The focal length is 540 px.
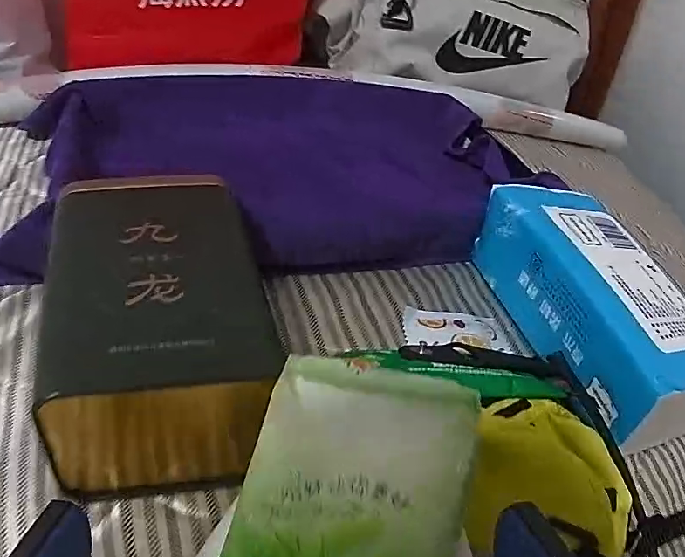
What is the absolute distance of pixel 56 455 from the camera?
144 mm

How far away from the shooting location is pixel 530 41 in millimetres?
540

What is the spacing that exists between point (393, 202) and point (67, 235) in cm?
22.5

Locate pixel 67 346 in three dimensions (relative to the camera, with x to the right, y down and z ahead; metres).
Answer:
(-0.080, 0.018, 0.142)

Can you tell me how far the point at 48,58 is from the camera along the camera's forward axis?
419mm

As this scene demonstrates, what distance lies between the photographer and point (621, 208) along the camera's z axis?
1.641 ft

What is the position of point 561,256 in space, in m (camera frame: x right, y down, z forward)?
(0.112, -0.014, 0.258)

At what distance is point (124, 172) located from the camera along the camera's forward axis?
0.327 metres

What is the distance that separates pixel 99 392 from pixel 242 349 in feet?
0.145

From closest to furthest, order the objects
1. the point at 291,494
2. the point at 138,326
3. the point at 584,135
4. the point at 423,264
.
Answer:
the point at 291,494
the point at 138,326
the point at 423,264
the point at 584,135

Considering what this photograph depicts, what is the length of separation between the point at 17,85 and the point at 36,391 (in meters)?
0.341

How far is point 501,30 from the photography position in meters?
0.523

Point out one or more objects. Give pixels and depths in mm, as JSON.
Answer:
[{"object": "yellow pouch", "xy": [548, 478], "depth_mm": 135}, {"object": "purple cloth", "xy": [304, 164], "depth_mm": 377}, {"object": "dark tin box", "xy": [147, 321], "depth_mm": 155}, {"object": "blue tissue pack", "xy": [592, 304], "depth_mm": 236}, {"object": "grey Nike bag", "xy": [461, 16], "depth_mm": 504}, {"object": "green tissue pack", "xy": [356, 522], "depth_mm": 111}]

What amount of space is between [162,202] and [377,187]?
0.632 feet

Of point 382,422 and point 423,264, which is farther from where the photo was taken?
point 423,264

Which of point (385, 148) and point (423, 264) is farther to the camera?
point (385, 148)

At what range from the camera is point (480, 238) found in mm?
322

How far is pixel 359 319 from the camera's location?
27.2cm
